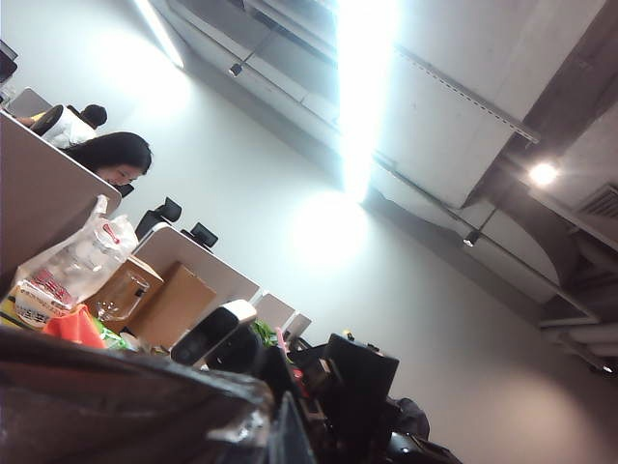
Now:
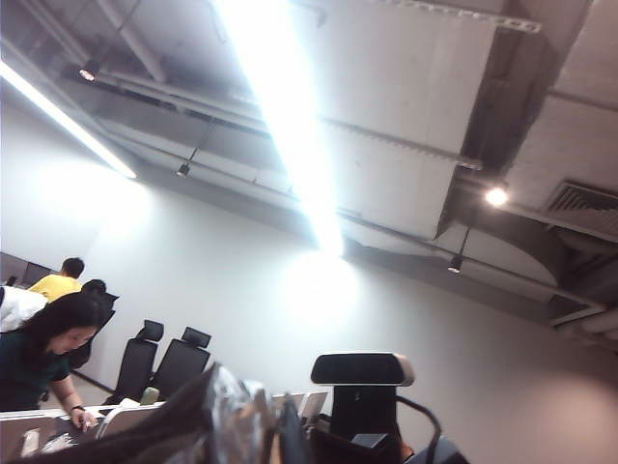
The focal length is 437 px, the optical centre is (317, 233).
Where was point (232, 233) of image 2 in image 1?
[262, 149]
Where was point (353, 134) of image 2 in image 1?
[423, 72]
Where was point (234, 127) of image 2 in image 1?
[295, 41]
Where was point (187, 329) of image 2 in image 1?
[198, 224]
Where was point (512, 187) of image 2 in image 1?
[556, 175]
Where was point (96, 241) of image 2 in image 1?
[130, 117]
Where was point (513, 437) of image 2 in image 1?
[469, 413]
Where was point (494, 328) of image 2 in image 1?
[485, 312]
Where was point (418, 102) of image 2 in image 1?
[502, 54]
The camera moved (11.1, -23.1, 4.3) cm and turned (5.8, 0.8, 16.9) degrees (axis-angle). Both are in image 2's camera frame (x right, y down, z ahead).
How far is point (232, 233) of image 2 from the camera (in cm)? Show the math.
Match in image 1: (262, 149)
Lens distortion: small
Without the rotation = (262, 149) rotated by (-5.8, -0.8, -16.9) degrees = (241, 214)
Disparity in y = 214 - 233 = -19 px
Pixels from centre = 214 - 233 = -19 px
Depth = (focal length · move down - pixels from centre · move ahead) / disparity = (437 · (-23.1) - (-19) · 4.3) / (-19) = (-10094.7 - (-81.7)) / (-19) = -10013 / (-19) = 527.0 cm
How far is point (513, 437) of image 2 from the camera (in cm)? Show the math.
Match in image 1: (469, 413)
Lens distortion: small
Without the rotation = (469, 413) rotated by (-5.8, -0.8, -16.9) degrees = (523, 411)
Disparity in y = 411 - 437 = -26 px
Pixels from centre = 411 - 233 = 178 px
Depth = (focal length · move down - pixels from centre · move ahead) / disparity = (437 · (-23.1) - 178 · 4.3) / (-26) = (-10094.7 - 765.4) / (-26) = -10860.1 / (-26) = 417.7 cm
